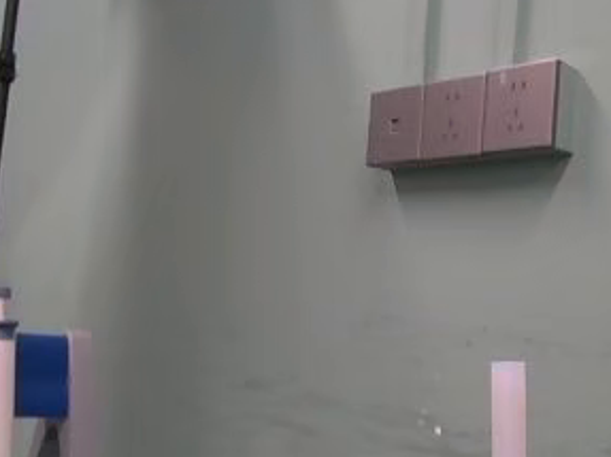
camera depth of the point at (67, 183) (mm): 1730
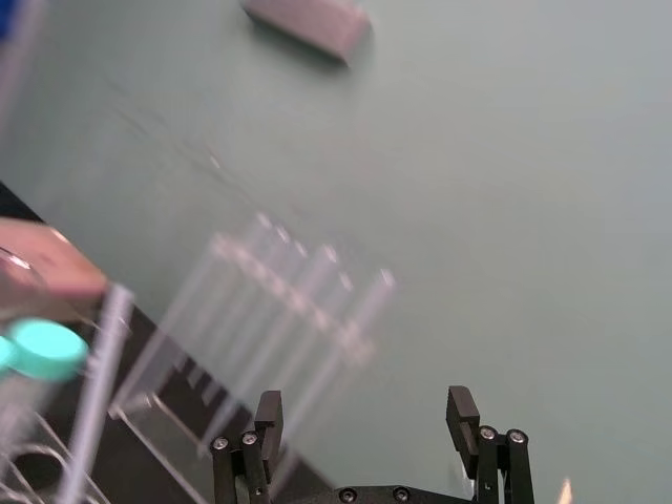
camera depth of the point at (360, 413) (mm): 716
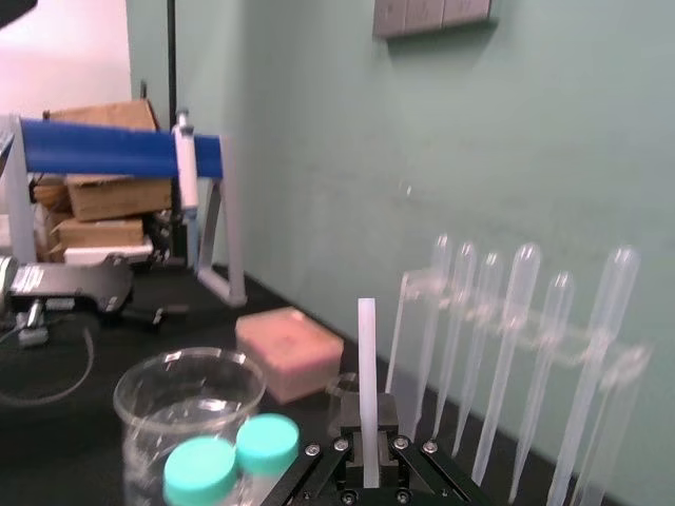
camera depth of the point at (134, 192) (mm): 1798
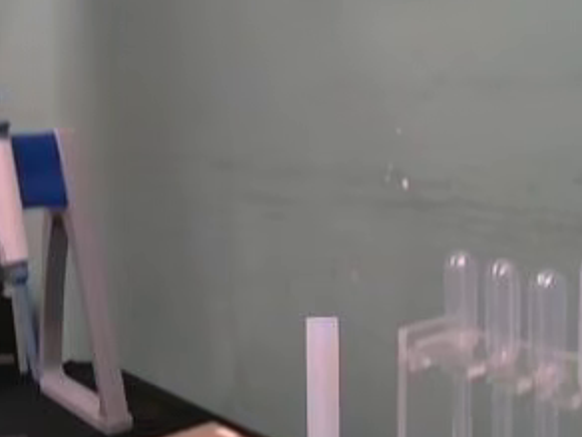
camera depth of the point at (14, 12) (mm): 1679
